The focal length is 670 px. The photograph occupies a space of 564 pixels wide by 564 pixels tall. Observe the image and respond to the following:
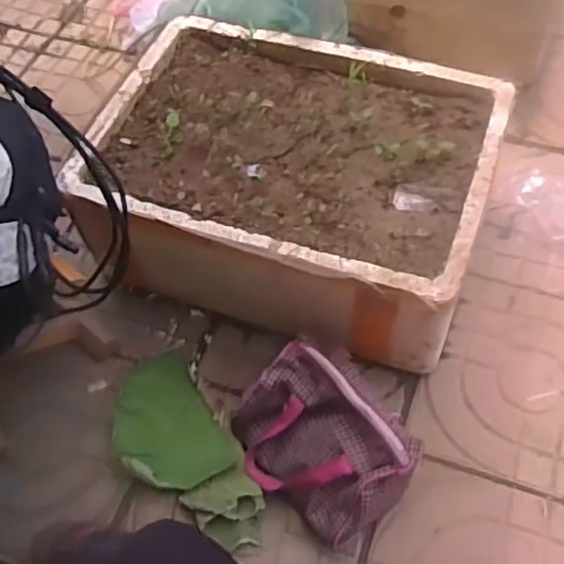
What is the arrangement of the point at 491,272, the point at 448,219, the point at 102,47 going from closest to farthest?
the point at 448,219
the point at 491,272
the point at 102,47

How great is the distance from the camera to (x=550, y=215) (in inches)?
41.62

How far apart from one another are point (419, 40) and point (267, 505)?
880 mm

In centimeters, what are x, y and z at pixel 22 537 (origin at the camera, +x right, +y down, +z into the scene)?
(-33.0, 32.5, 87.0)

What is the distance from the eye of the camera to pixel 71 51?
1417 millimetres

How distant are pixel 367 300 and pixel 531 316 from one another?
0.31m

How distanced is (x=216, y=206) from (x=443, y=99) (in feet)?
1.26

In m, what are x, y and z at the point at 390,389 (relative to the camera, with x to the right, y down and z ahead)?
(0.154, 0.153, 0.949)

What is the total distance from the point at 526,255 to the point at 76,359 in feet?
2.29

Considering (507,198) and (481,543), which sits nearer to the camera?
(481,543)

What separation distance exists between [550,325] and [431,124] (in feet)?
1.13

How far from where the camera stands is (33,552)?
81.0 cm

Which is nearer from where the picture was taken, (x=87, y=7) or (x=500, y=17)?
(x=500, y=17)

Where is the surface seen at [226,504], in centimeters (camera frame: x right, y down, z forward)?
(-6.8, 27.3, 82.5)

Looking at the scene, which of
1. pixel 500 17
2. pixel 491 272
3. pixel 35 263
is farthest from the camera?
pixel 500 17

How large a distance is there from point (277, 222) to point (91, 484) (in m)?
0.42

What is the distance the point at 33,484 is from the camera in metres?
0.90

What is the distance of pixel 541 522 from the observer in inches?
32.17

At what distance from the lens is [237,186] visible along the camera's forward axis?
0.92m

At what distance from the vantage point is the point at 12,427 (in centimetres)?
92.5

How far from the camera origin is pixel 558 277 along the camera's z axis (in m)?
1.01

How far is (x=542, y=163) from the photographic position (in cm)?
114.2

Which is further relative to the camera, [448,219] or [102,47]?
[102,47]
